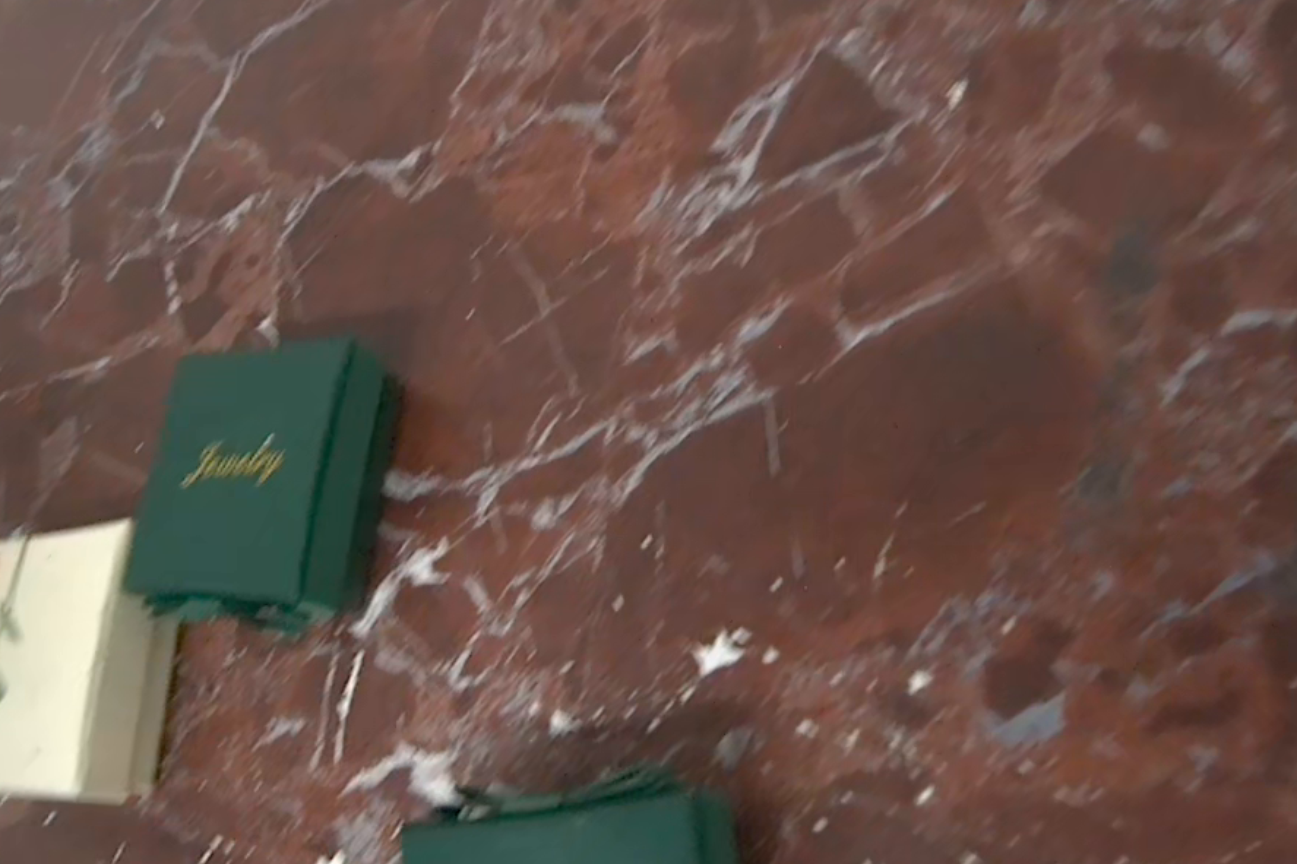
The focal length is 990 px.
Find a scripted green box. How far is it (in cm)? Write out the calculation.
Position in the image: (256, 528)
Opposite edges: (239, 615), (289, 343)
Size in the image = sqrt((289 - 239)^2 + (615 - 343)^2) = 277 px
Actual size ≈ 8.8 cm
Distance = focal length * actual size / size in the image = 990 * 8.8 / 277 = 31.5 cm
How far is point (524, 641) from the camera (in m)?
0.303
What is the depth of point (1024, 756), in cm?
22.9
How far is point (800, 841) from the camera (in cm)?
24.7
